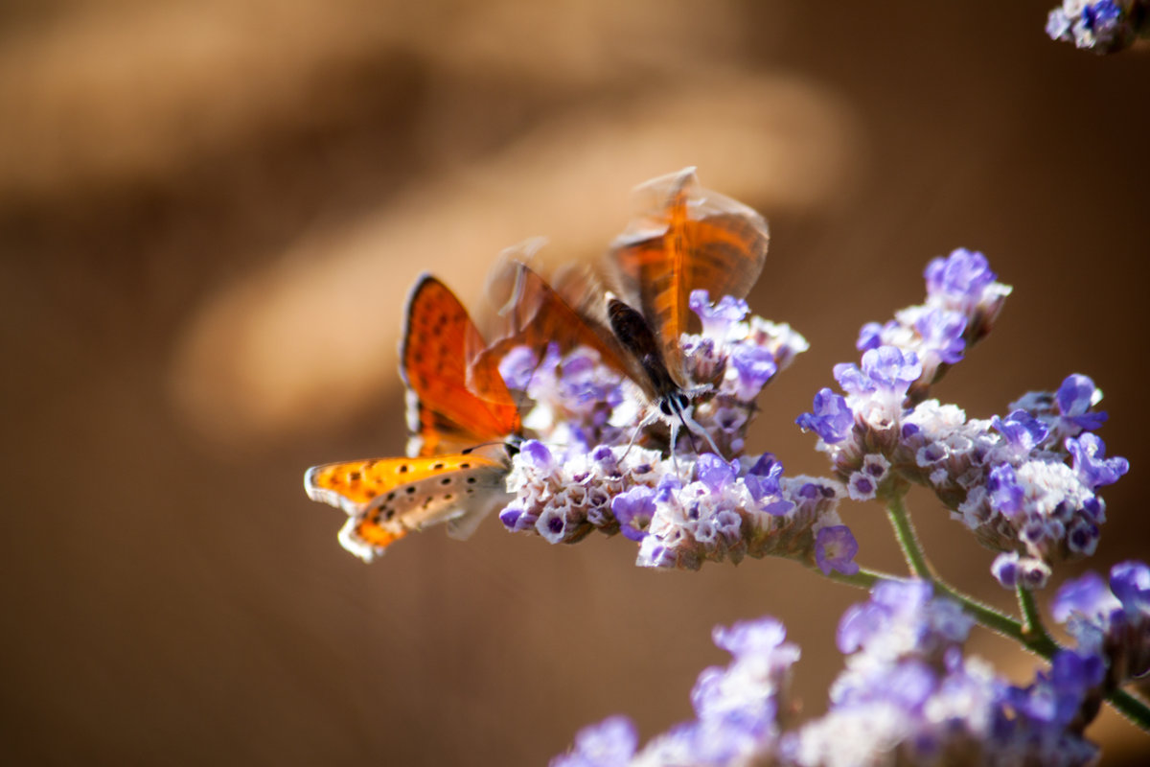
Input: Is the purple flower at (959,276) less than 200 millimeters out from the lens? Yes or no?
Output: yes
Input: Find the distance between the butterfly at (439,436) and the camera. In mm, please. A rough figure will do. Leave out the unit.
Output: 144
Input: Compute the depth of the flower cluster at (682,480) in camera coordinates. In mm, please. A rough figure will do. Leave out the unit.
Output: 117
